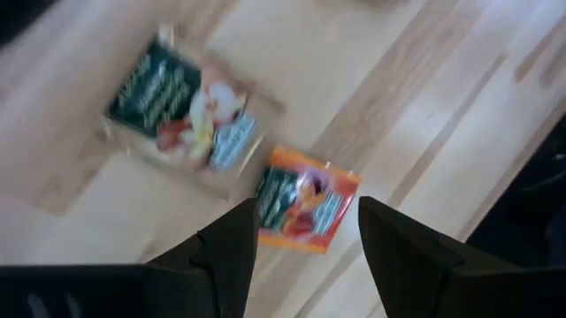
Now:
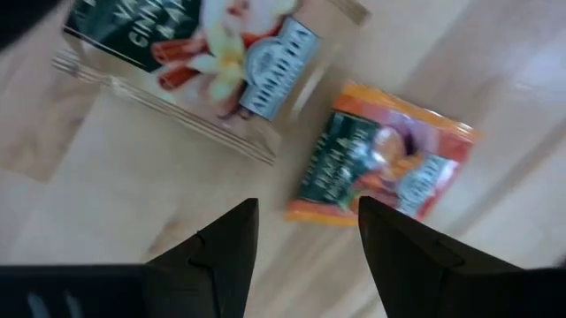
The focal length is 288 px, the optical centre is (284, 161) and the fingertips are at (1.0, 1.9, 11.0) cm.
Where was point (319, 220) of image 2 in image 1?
[261, 241]
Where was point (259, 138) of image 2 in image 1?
[220, 182]
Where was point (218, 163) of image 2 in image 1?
[190, 200]
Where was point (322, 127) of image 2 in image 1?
[262, 175]
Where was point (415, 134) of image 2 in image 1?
[321, 179]
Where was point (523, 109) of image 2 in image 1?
[385, 162]
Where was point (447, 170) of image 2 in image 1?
[343, 203]
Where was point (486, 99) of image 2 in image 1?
[362, 157]
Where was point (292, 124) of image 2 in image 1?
[241, 173]
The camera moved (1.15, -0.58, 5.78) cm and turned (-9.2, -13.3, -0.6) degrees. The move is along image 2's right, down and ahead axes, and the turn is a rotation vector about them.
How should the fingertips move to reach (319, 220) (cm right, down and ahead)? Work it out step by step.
Match in image 1: (261, 241)
Lens distortion: small
Corrected for the turn = (261, 241) rotated by (9.2, 13.3, 0.6) degrees = (327, 193)
Parallax in y = 193 - 220 = -27 px
Pixels from centre = 193 - 161 = 32 px
Depth = (focal length * move down - pixels from centre * move ahead) / parallax = (288 * (-0.58) - 32 * 5.78) / (-27) = (-167.04 - 184.96) / (-27) = -352 / (-27) = 13.0 cm
Right of the camera = (x - centre x) * depth / focal length = (319 - 284) * 13.0 / 288 = 1.6 cm
Down from the camera = (y - centre y) * depth / focal length = (220 - 161) * 13.0 / 288 = 2.7 cm
From the fingertips = (right, down, depth) - fingertips = (1.6, 2.7, 13.0) - (1.0, 1.9, 11.0) = (0.6, 0.8, 2.0) cm
Would the fingertips close on that exact spot? no
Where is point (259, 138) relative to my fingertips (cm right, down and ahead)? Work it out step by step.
Match in image 1: (220, 182)
Lens distortion: small
Corrected for the turn = (220, 182) rotated by (9.2, 13.3, 0.6) degrees = (288, 135)
Parallax in x = 288 - 259 = 29 px
Pixels from centre = 288 - 284 = 4 px
Depth = (focal length * move right - pixels from centre * move ahead) / parallax = (288 * 1.15 - 4 * 5.78) / 29 = (331.2 - 23.12) / 29 = 308.08 / 29 = 10.6 cm
Right of the camera = (x - centre x) * depth / focal length = (259 - 284) * 10.6 / 288 = -0.9 cm
Down from the camera = (y - centre y) * depth / focal length = (138 - 161) * 10.6 / 288 = -0.8 cm
From the fingertips = (right, down, depth) - fingertips = (-0.9, -0.8, 10.6) - (1.0, 1.9, 11.0) = (-1.9, -2.7, -0.4) cm
Would the fingertips close on that exact spot? no
